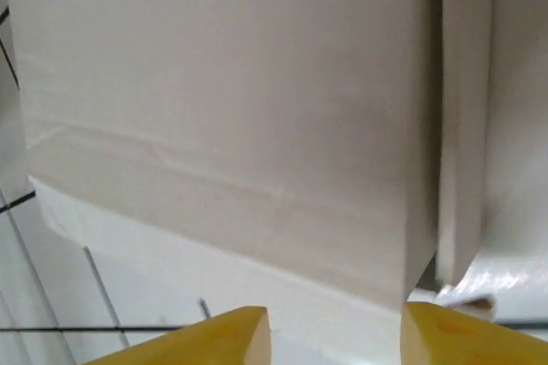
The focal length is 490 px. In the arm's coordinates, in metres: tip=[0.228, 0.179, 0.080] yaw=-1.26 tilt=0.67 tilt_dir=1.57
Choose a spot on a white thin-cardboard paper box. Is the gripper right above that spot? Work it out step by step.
White thin-cardboard paper box: pixel (233, 33)
Going straight down, the gripper lands at: (406, 269)
Error right in the picture ≈ -0.052 m
Error up in the picture ≈ 0.054 m
Picture right, in the arm's axes = (cos(yaw), sin(yaw)) = (cos(-1.26), sin(-1.26)) = (0.306, -0.952)
Picture up, in the arm's axes = (-sin(yaw), cos(yaw)) = (0.952, 0.306)
Move = error right × picture right + error up × picture up = -0.052 × (0.306, -0.952) + 0.054 × (0.952, 0.306) = (0.035, 0.066) m
Goal = tip + move = (0.228, 0.179) + (0.035, 0.066) = (0.263, 0.245) m
Length of the move = √(0.035² + 0.066²) = 0.075 m
Lined up (within 0.02 m)? 0.075 ≥ 0.02, so no
